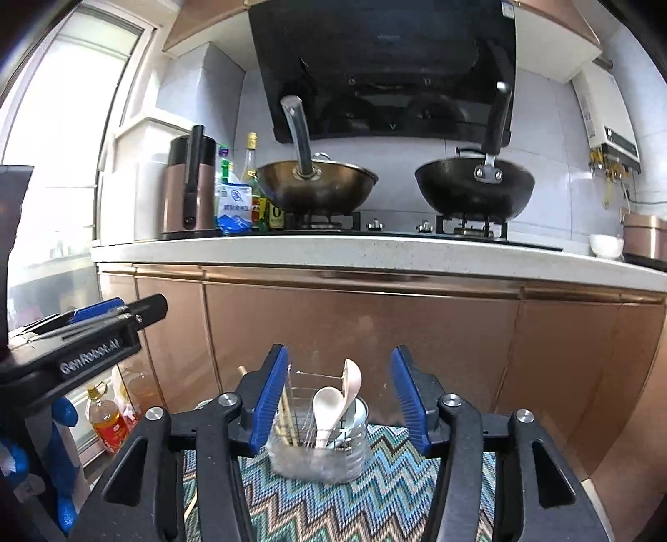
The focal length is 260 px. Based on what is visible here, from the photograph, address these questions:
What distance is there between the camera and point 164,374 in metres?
0.541

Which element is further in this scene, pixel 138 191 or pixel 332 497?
pixel 138 191

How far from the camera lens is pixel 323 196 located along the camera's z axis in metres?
0.586

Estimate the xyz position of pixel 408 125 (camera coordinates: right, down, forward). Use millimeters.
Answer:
(246, -563, 767)

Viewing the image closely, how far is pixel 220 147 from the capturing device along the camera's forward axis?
2.097ft

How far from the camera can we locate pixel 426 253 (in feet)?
1.127

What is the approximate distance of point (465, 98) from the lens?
0.620 m

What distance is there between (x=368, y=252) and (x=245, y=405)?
305mm

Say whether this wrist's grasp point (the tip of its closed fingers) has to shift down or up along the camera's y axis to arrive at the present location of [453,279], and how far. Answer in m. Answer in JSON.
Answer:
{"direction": "up", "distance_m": 0.043}

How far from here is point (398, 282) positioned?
1.202 ft

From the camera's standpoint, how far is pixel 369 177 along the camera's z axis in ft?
1.927

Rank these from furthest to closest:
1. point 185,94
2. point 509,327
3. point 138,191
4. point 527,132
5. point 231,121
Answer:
point 231,121
point 527,132
point 185,94
point 138,191
point 509,327

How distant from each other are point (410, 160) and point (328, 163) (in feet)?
1.588

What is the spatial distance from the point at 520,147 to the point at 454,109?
0.332m

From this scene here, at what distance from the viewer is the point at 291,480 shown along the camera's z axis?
29.6 cm

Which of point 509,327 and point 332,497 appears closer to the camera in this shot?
point 332,497

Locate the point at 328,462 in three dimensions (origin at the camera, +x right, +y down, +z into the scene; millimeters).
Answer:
(-15, 236, 281)

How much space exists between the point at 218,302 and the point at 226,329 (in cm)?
5.4

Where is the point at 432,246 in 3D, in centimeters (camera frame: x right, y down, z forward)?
(12.9, -5.2, 34.0)

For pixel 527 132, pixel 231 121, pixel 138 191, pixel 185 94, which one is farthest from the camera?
pixel 231 121

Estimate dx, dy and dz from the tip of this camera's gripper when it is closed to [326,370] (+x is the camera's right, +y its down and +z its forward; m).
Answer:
(-0.024, 0.112, 0.295)

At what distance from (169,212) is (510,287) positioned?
696 millimetres

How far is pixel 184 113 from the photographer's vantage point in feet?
2.121

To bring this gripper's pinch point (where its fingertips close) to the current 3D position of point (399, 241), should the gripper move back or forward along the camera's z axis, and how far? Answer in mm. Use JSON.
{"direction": "forward", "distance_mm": 220}

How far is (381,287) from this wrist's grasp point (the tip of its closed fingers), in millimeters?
253

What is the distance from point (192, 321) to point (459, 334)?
0.503 meters

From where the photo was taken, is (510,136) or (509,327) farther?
(510,136)
